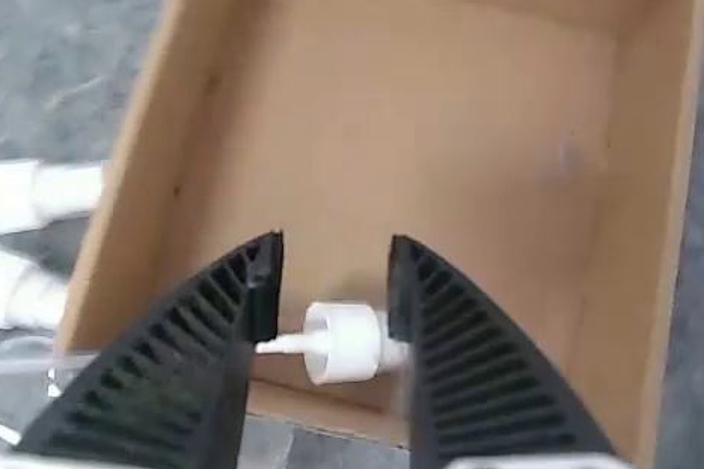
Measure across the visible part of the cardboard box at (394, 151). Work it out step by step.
Physical size ≈ 16.5 cm
Edges: (133, 97), (682, 211)
Size in pixels = √((682 - 133)² + (211 - 97)²) = 561 px
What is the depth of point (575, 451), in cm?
8.2
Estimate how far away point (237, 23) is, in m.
0.27
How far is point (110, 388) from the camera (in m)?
0.09
